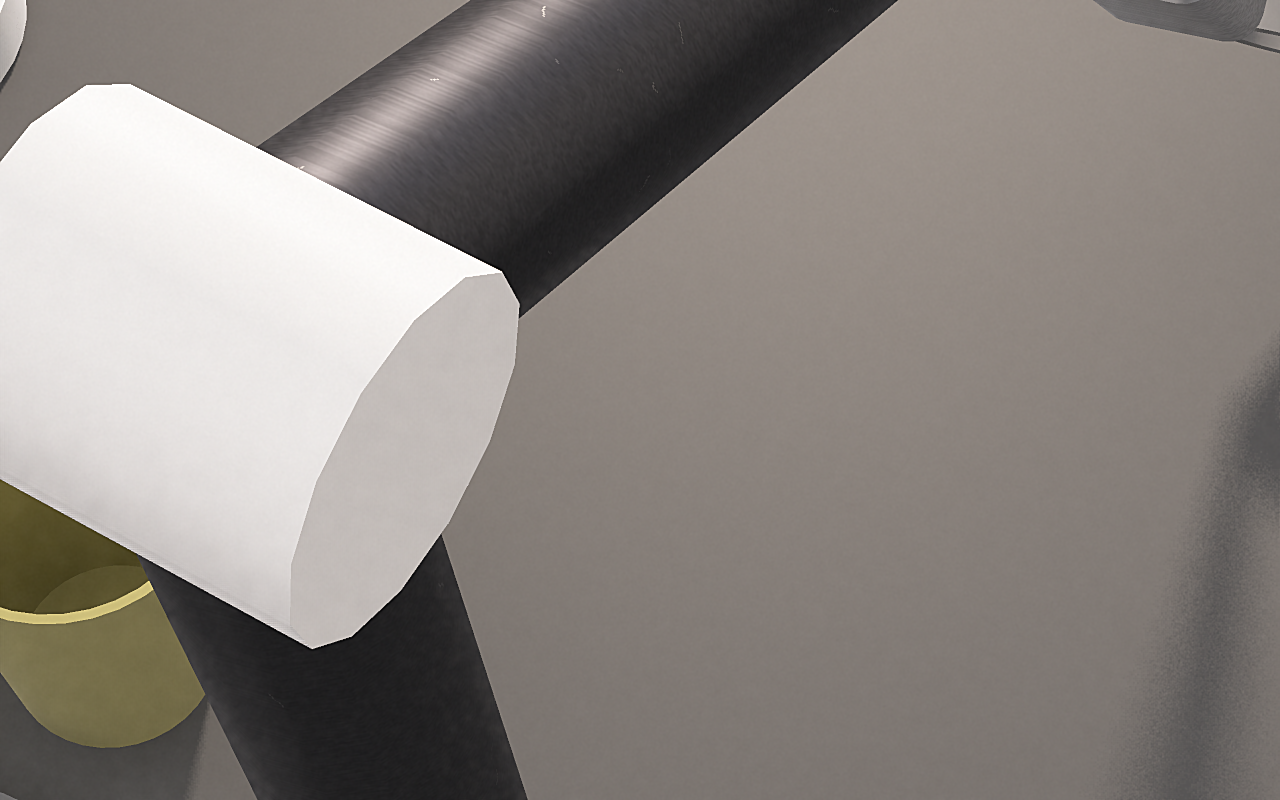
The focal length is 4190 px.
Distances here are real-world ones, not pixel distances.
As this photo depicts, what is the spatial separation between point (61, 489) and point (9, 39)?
0.74 meters

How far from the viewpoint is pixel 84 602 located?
1.26 metres

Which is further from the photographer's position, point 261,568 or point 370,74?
point 370,74

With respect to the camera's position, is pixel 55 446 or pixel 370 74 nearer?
pixel 55 446

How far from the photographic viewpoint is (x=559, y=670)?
4.098 feet

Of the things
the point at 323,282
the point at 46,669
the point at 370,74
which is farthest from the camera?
the point at 46,669

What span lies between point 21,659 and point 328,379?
0.59 metres

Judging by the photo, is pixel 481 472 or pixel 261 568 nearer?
pixel 261 568

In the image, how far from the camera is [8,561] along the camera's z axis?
1238 mm

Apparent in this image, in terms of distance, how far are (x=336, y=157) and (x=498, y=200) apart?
3.1 centimetres

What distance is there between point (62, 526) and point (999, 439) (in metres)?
0.28

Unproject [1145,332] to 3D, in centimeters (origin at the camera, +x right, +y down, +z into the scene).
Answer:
(15.7, -2.1, 130.0)

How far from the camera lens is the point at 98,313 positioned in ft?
2.04

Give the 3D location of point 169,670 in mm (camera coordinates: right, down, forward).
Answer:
(-135, 78, 1205)

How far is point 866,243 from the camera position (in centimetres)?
132.0

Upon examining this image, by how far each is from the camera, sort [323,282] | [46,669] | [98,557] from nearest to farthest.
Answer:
1. [323,282]
2. [46,669]
3. [98,557]

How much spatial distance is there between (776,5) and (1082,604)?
0.51 metres

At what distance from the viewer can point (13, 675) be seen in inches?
47.24

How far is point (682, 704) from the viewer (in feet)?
4.07

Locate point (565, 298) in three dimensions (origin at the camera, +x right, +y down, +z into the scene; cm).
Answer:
(-2.3, -3.2, 131.4)

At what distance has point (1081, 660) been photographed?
1244mm

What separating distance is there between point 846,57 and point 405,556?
0.72 meters

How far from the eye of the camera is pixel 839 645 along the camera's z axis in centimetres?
125.0
